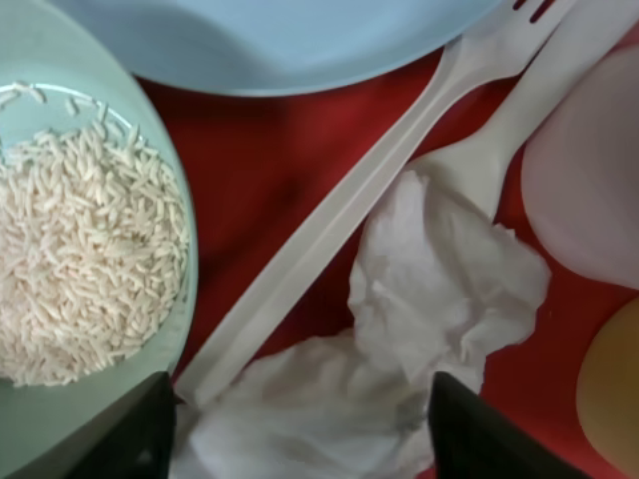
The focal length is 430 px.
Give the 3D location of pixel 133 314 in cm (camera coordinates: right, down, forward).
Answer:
(-5.8, 2.3, 13.2)

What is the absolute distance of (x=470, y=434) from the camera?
7.3cm

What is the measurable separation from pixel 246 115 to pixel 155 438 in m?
0.092

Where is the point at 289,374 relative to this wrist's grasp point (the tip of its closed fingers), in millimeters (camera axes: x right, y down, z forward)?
(-3, -2, 6)

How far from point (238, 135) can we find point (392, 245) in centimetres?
5.8

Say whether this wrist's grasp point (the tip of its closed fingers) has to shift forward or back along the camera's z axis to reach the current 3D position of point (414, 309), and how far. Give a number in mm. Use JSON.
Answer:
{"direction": "forward", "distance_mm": 20}

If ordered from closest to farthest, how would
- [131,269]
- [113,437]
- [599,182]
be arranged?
[113,437] → [599,182] → [131,269]

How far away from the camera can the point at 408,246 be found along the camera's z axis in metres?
0.116

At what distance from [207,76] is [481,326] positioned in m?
0.101

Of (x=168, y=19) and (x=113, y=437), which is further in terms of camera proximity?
(x=168, y=19)

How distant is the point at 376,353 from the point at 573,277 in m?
0.081

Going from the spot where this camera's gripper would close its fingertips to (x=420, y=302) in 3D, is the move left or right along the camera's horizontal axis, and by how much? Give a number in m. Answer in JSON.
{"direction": "right", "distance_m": 0.031}

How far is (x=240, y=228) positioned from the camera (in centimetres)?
13.9

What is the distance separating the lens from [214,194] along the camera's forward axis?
0.136 metres

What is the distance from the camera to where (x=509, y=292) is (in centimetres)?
12.3

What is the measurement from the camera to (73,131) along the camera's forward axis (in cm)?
12.6

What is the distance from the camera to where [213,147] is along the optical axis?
134mm

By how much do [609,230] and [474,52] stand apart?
0.197 feet

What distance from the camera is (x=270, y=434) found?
0.094 m

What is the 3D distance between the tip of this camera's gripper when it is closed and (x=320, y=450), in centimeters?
1.3

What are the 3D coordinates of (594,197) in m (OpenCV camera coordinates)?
(0.070, -0.011, 0.111)

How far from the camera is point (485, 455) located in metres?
0.068

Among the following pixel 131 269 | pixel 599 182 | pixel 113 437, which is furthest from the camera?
pixel 131 269

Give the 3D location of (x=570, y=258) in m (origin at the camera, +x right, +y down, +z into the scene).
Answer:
(0.078, 0.006, 0.136)

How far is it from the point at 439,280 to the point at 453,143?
0.046m

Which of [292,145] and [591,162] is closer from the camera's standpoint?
[591,162]

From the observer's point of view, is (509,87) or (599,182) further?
(509,87)
